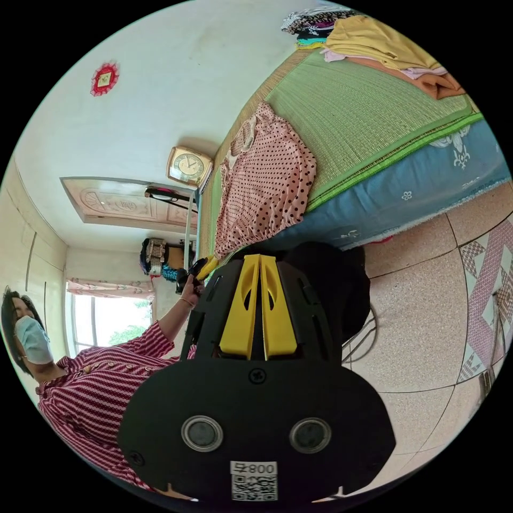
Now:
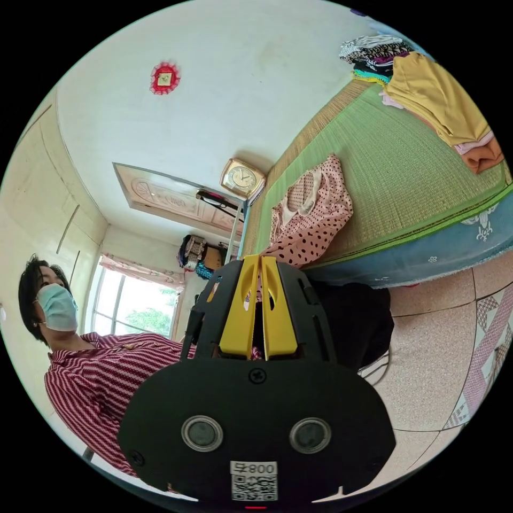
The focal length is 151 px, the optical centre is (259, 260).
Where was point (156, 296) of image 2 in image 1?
[133, 312]
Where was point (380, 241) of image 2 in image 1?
[336, 183]
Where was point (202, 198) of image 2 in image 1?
[151, 195]
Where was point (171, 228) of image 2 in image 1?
[128, 235]
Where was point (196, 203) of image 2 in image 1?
[147, 202]
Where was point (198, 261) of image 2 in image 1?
[162, 264]
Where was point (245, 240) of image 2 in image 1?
[201, 230]
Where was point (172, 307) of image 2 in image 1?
[149, 319]
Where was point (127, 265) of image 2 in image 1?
[93, 286]
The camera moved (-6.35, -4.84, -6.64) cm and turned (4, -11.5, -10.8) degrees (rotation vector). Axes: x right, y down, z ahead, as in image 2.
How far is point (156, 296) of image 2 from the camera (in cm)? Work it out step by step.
Match in image 1: (133, 312)
Lens distortion: too large to triangulate
Depth by eye ~ 300.4 cm
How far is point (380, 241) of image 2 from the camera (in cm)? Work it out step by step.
Match in image 1: (336, 183)
Lens distortion: too large to triangulate
Depth by eye ~ 26.6 cm
